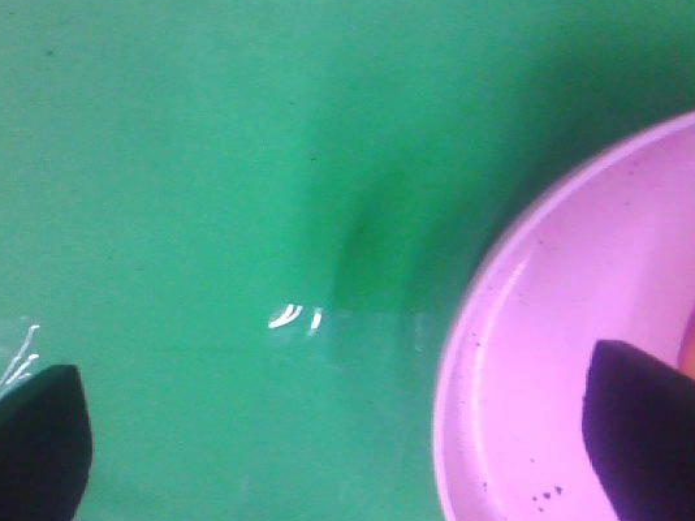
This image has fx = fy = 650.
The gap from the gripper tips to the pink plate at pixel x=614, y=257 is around 142 mm.
